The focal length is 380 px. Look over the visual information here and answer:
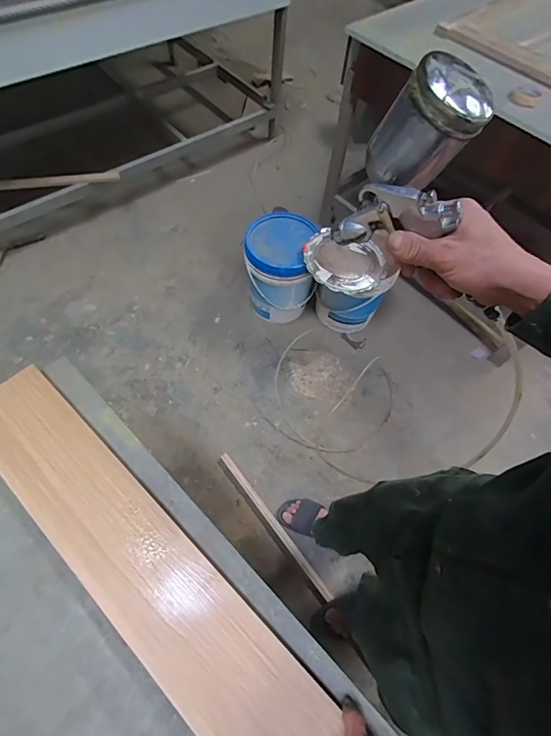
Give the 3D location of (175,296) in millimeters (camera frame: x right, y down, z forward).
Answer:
(-463, -330, 1755)

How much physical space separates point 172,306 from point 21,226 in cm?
101.0

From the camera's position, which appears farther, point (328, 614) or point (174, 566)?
point (328, 614)

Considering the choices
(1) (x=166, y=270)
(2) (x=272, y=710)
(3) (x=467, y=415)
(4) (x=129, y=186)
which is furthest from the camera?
(4) (x=129, y=186)

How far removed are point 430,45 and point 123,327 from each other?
1654 mm

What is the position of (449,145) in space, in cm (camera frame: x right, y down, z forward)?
(15.2, -19.4, 32.9)

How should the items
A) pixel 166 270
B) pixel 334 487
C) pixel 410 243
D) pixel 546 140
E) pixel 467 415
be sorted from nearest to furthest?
pixel 410 243 < pixel 546 140 < pixel 334 487 < pixel 467 415 < pixel 166 270

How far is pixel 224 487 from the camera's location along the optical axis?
1.391m

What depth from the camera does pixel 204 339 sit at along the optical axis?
172.2 centimetres

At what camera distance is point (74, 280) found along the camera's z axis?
1799mm

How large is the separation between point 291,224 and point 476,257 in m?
1.309

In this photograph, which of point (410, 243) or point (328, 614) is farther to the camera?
point (328, 614)

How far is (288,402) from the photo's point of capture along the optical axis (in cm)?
156.6

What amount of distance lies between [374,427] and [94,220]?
1.785 m

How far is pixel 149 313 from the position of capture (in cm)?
171.6

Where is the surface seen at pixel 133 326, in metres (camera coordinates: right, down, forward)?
(-0.646, -0.187, 1.714)

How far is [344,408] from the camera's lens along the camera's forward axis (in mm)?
1570

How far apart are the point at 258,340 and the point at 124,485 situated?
3.695ft

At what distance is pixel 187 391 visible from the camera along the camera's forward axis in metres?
1.596

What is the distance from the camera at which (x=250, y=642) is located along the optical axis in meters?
0.527

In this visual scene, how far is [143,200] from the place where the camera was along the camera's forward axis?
222.2cm

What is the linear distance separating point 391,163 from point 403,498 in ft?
1.651

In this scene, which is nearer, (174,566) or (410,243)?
(410,243)
